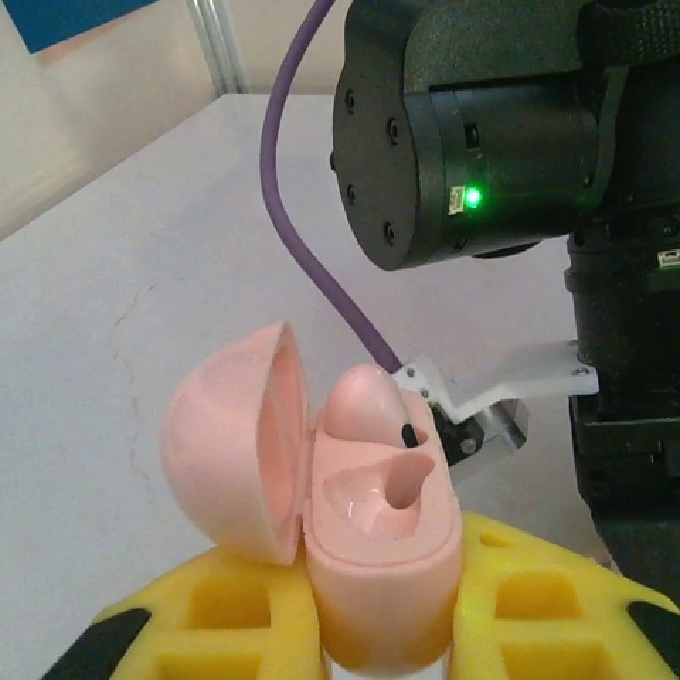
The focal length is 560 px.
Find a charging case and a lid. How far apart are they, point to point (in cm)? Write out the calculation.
Charging case: at (380, 574), depth ≈ 6.3 cm
Lid: at (231, 441), depth ≈ 6.3 cm
Gap in the image plane ≈ 2.3 cm
Depth gap = 6.3 - 6.3 = 0.0 cm
Straight-line distance = sqrt(gap in the image plane^2 + depth gap^2) = sqrt(2.3^2 + 0.0^2) = 2.3 cm
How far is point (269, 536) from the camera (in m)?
0.065
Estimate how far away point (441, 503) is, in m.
0.072
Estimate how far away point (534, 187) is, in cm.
14.0
